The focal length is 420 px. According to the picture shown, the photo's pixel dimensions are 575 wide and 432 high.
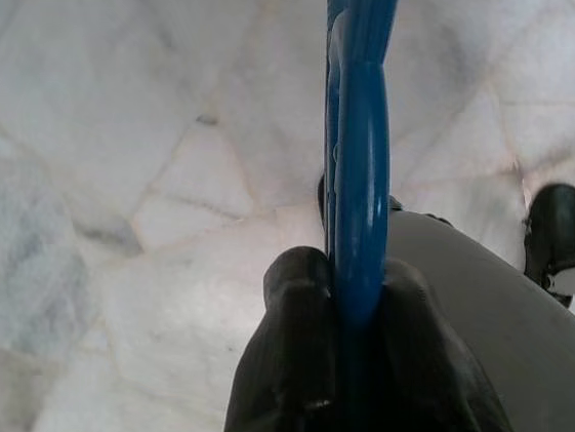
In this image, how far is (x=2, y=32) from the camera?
656mm

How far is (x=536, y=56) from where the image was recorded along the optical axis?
56.6 cm

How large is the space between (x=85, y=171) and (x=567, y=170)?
0.72m

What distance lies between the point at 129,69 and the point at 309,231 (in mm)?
361

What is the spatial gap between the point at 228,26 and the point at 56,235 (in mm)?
422

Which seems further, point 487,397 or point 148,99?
point 148,99

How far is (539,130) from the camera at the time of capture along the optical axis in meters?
0.58

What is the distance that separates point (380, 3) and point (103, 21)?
0.68m

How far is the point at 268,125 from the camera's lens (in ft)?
2.03

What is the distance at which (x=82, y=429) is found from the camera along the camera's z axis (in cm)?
71.7

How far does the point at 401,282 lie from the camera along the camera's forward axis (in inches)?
2.90

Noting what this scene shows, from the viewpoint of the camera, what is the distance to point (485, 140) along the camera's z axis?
58.5 cm

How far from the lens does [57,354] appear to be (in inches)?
27.78

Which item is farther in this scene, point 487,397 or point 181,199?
point 181,199

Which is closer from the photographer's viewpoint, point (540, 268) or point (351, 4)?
point (351, 4)

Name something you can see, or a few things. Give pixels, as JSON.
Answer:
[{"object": "blue hanger", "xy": [356, 166]}]

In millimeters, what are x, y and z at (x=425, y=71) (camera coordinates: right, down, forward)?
(195, -203, 583)

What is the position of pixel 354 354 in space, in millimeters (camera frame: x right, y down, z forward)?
(11, 24, 70)
